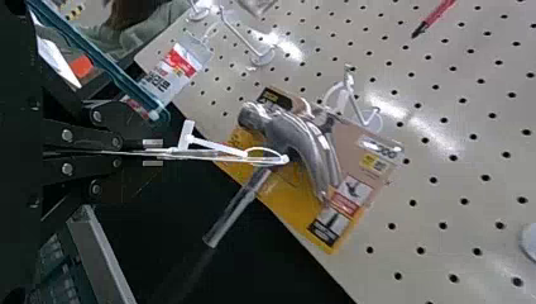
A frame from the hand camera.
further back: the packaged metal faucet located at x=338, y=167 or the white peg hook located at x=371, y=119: white peg hook
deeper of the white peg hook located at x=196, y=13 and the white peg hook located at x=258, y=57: white peg hook located at x=196, y=13
